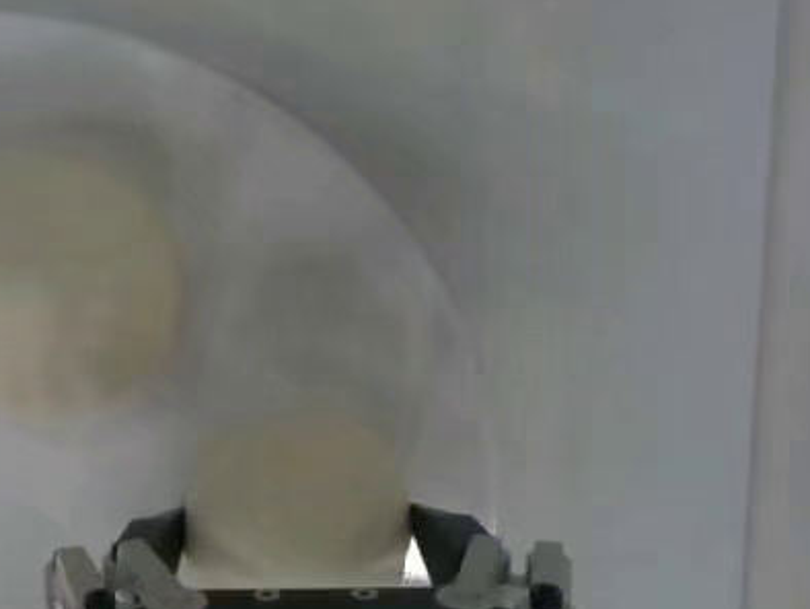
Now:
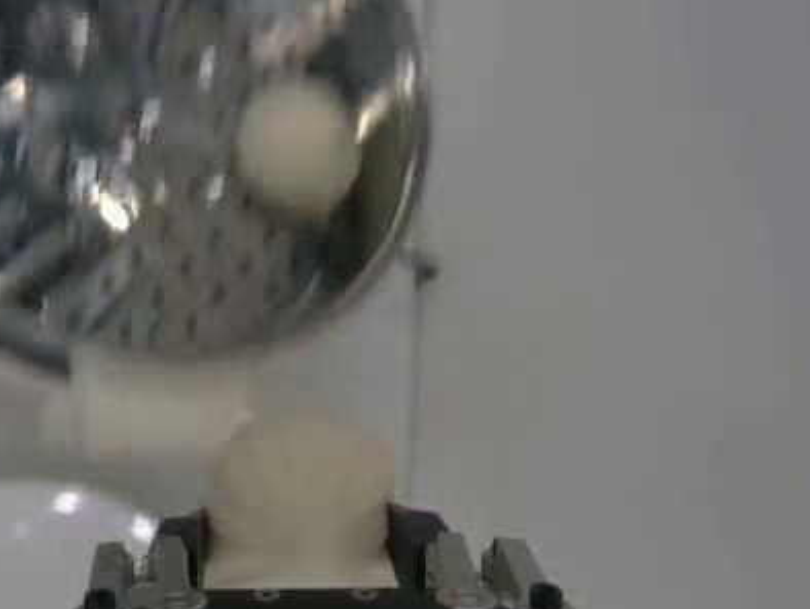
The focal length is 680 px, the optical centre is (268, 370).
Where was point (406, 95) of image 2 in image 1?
out of view
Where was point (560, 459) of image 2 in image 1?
out of view
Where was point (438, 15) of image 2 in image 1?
out of view
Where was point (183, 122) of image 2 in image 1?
out of view
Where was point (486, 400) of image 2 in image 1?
out of view
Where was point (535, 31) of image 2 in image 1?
out of view
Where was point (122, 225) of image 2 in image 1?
out of view
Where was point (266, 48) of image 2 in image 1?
out of view
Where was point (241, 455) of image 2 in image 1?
moved
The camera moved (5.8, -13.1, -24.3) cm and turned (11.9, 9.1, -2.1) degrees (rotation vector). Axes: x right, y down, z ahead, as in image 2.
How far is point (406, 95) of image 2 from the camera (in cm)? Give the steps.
Match in image 1: out of view, so can't triangulate
Depth ≈ 38.0 cm
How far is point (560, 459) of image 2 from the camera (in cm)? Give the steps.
Match in image 1: out of view, so can't triangulate
Depth ≈ 66.7 cm
